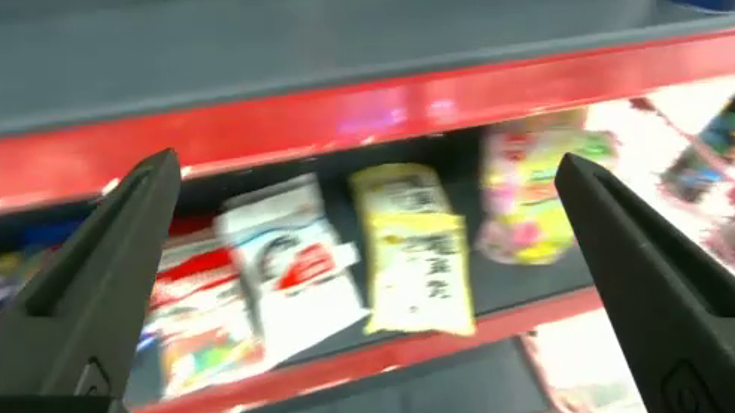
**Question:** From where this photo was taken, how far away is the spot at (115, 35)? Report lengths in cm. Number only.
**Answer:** 34

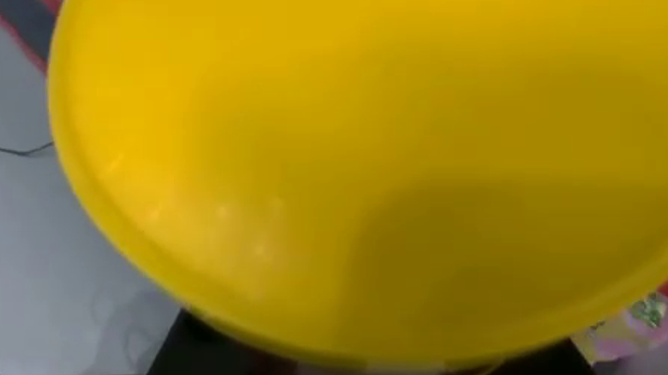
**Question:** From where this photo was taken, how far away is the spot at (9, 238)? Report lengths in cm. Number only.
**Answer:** 124

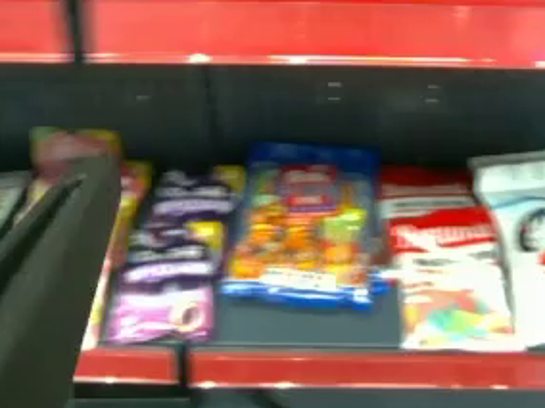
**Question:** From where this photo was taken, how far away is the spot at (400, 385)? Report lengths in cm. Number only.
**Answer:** 65

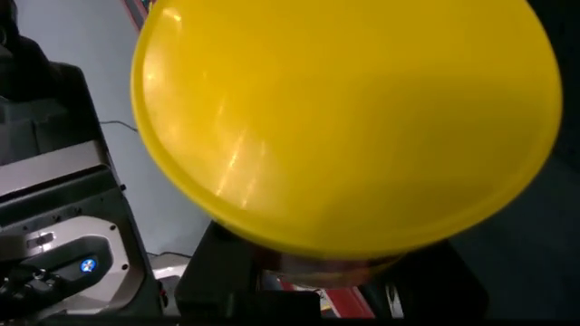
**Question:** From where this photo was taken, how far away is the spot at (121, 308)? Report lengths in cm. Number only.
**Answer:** 35

